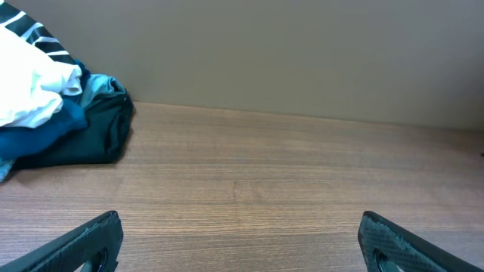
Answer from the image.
Q: distance from camera to the fabric seen at [24, 140]? No need to be exact.
A: Close to 31cm.
Q: The fabric seen at [24, 140], left of the hand or right of it?
A: The fabric seen at [24, 140]? left.
